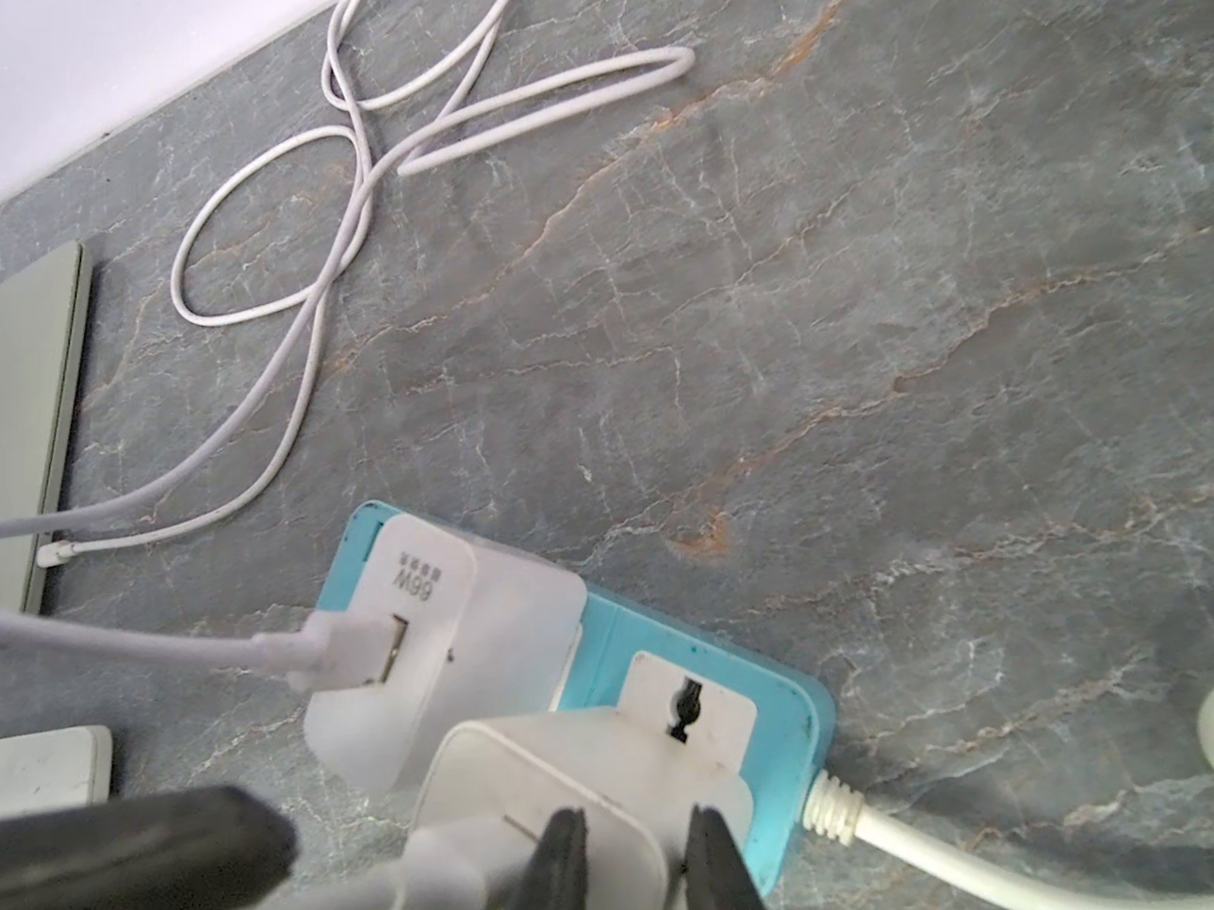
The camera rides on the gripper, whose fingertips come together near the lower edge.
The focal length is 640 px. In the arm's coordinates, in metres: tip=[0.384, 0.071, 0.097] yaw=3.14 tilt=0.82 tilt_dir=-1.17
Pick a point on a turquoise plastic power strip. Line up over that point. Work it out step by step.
Turquoise plastic power strip: at (621, 630)
Where the gripper would land: (631, 854)
Offset right in the picture: about -0.025 m
Offset up in the picture: about 0.035 m
Picture right, in the arm's axes = (cos(yaw), sin(yaw)) = (cos(3.14), sin(3.14)) = (-1.000, 0.002)
Picture up, in the arm's axes = (-sin(yaw), cos(yaw)) = (-0.002, -1.000)
Move = offset right * picture right + offset up * picture up = -0.025 * (-1.000, 0.002) + 0.035 * (-0.002, -1.000) = (0.025, -0.035) m
Target = tip + move = (0.384, 0.071) + (0.025, -0.035) = (0.409, 0.036) m
Length of the move = sqrt(0.025^2 + (-0.035)^2) = 0.043 m
Lined up already (within 0.02 m)? 0.043 >= 0.02, so no
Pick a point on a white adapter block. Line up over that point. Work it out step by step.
White adapter block: at (489, 607)
Where the gripper would land: (631, 854)
Offset right in the picture: about -0.046 m
Offset up in the picture: about 0.038 m
Picture right, in the arm's axes = (cos(yaw), sin(yaw)) = (cos(3.14), sin(3.14)) = (-1.000, 0.002)
Picture up, in the arm's axes = (-sin(yaw), cos(yaw)) = (-0.002, -1.000)
Move = offset right * picture right + offset up * picture up = -0.046 * (-1.000, 0.002) + 0.038 * (-0.002, -1.000) = (0.046, -0.038) m
Target = tip + move = (0.384, 0.071) + (0.046, -0.038) = (0.430, 0.033) m
Length of the move = sqrt(0.046^2 + (-0.038)^2) = 0.060 m
Lined up already (within 0.02 m)? 0.060 >= 0.02, so no
